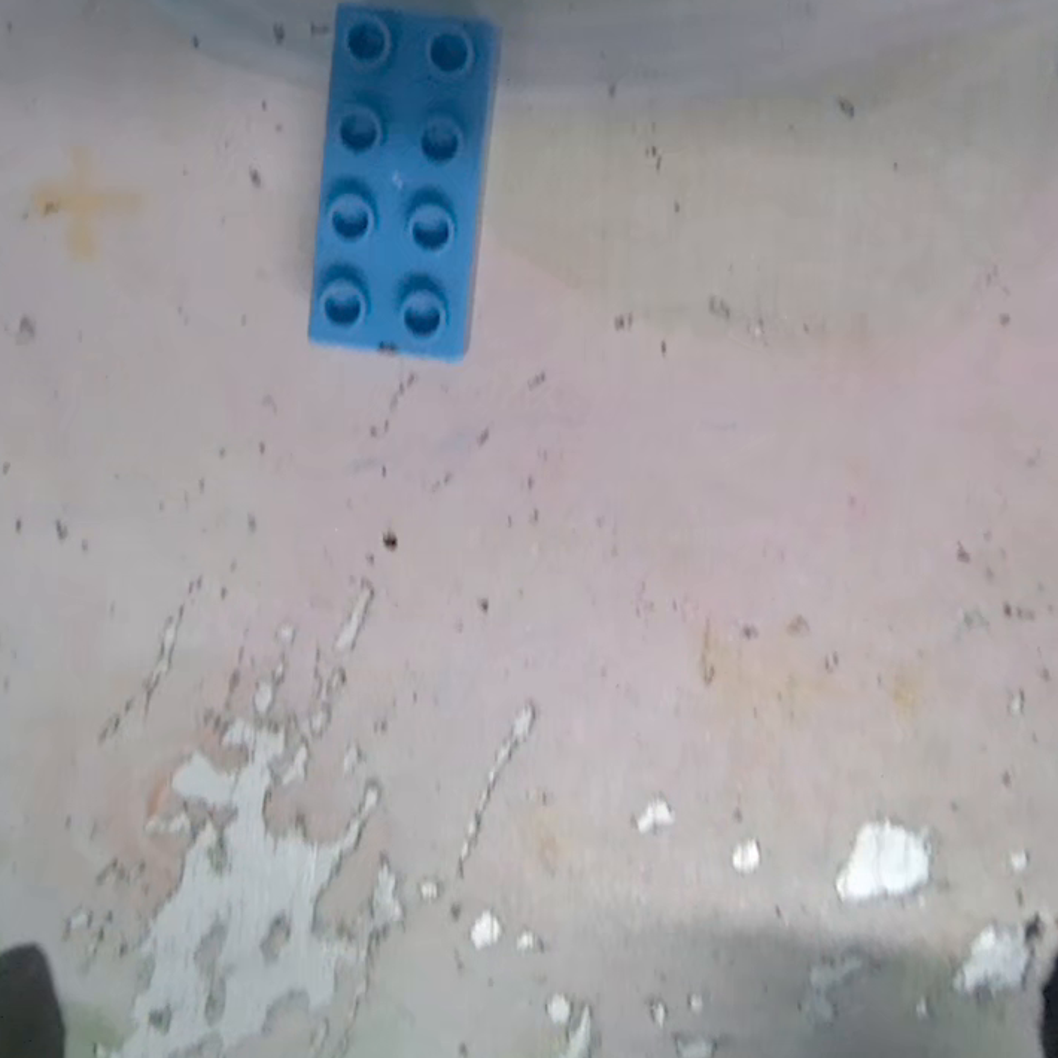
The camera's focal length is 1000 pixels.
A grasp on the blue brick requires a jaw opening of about 32 millimeters.
